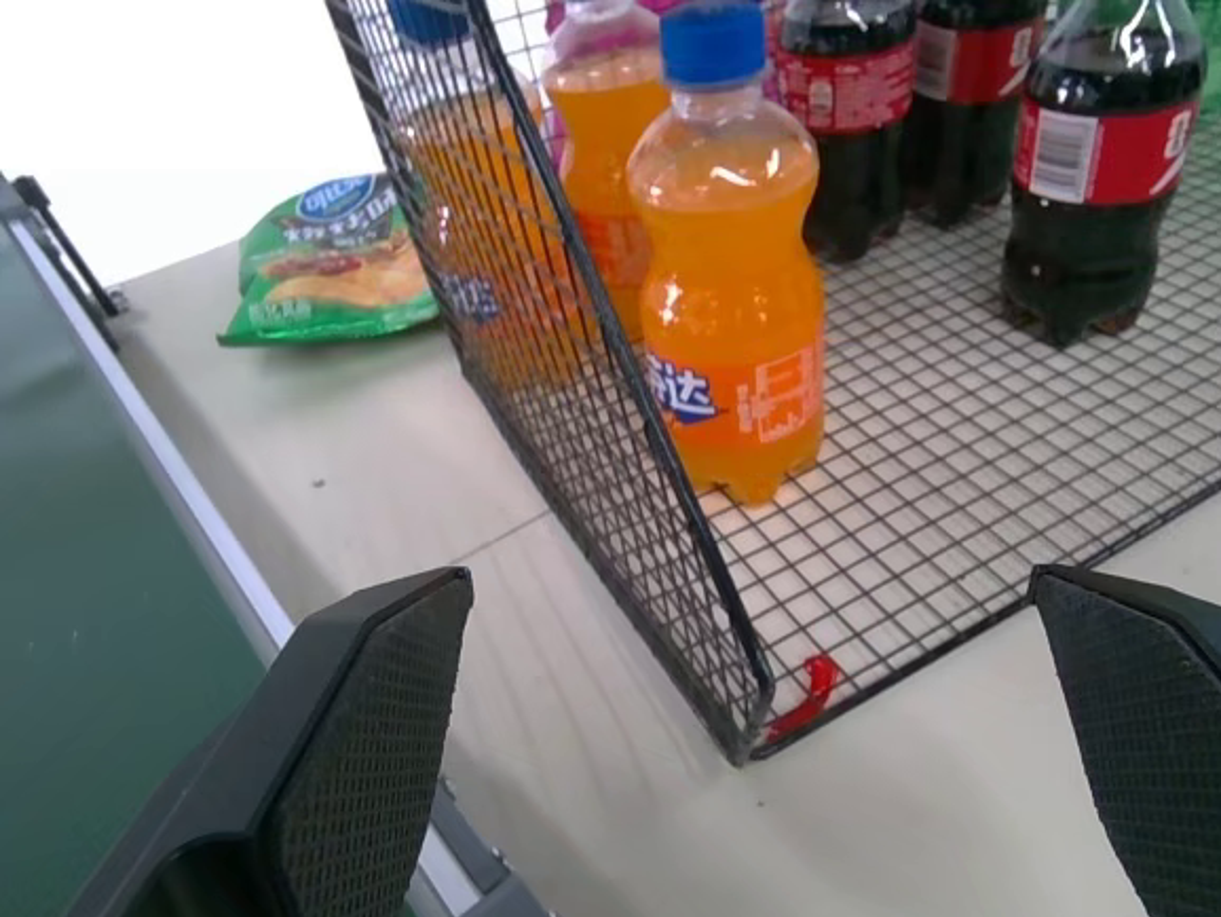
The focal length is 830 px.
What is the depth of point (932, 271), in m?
0.40
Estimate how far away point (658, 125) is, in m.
0.24
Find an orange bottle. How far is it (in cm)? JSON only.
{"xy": [725, 163], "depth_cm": 23.0}
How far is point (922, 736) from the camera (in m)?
0.23
